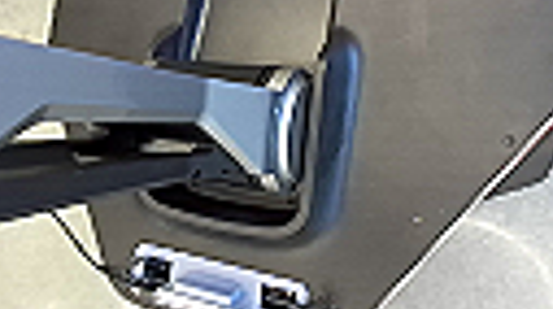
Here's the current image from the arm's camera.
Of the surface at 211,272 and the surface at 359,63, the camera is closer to the surface at 359,63.
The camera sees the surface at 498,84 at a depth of 34.8 cm.
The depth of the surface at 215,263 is 45.2 cm.
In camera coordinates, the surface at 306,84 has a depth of 36.6 cm.
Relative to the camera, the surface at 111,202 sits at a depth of 52.4 cm.
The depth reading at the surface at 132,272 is 49.5 cm.
